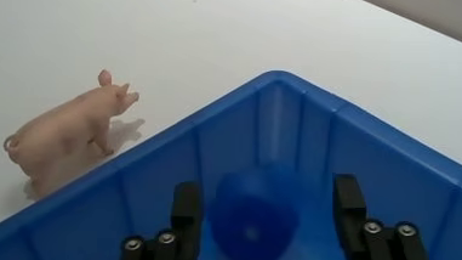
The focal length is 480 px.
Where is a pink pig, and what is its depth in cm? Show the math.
Location: (67, 136)
Endpoints: (24, 169), (134, 93)
Size in the image = sqrt((134 - 24)^2 + (169 - 93)^2) = 134 px
True size ≈ 8.7 cm
Distance = focal length * true size / size in the image = 480 * 8.7 / 134 = 31.2 cm
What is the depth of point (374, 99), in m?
0.392
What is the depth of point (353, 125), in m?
0.260
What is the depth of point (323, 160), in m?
0.292
